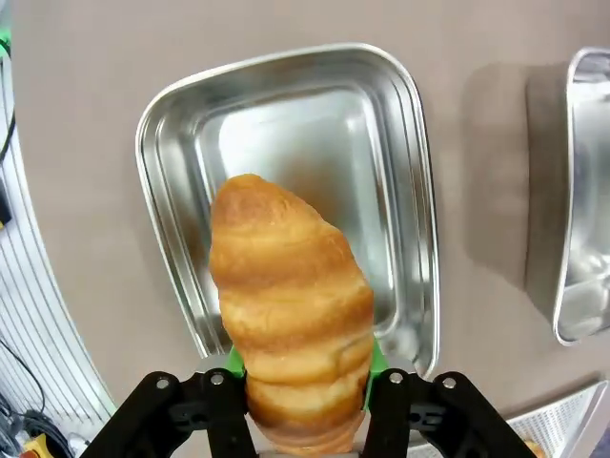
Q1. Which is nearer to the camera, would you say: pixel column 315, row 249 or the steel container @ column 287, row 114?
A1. pixel column 315, row 249

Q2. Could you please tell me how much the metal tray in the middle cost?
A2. I can't tell from the photo.

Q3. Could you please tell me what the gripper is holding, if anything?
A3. A golden-brown bread roll

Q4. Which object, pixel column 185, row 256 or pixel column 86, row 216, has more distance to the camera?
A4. pixel column 86, row 216

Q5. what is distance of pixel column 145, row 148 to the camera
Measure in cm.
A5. 14.0

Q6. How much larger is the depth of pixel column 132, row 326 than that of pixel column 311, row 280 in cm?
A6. 13.8

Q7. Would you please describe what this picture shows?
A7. A gripper with black and green parts holds a golden-brown, ridged bread roll over a shiny metal tray on a brownish surface, with another metal container to the right and some cables at the left.

